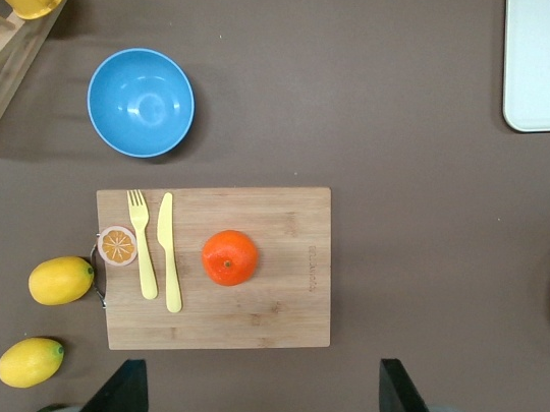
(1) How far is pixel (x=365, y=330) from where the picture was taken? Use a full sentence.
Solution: From where the picture was taken, pixel (x=365, y=330) is about 58.4 centimetres away.
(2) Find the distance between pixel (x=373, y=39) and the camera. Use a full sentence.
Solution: Pixel (x=373, y=39) lies at roughly 54.5 centimetres from the camera.
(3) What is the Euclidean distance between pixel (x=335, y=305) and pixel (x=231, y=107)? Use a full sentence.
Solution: The direct distance between pixel (x=335, y=305) and pixel (x=231, y=107) works out to 32.5 centimetres.
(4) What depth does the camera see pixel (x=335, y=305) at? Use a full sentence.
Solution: The estimated depth of pixel (x=335, y=305) from the camera is 58.1 centimetres.
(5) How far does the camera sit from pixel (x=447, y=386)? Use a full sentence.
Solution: The distance between the lens and pixel (x=447, y=386) is 58.9 centimetres.
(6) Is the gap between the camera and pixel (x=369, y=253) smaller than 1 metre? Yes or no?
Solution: Yes.
